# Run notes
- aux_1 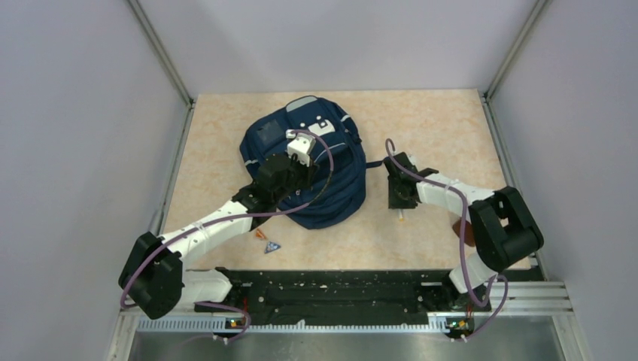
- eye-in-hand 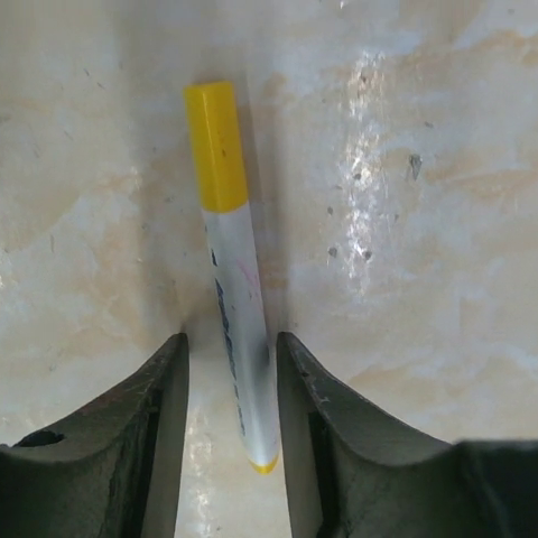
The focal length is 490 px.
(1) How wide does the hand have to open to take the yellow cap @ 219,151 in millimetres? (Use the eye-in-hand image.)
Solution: 12 mm.
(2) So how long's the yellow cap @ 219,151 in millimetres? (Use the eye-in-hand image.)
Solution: 31 mm.
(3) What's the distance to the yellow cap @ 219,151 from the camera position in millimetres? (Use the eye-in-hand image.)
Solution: 117 mm.
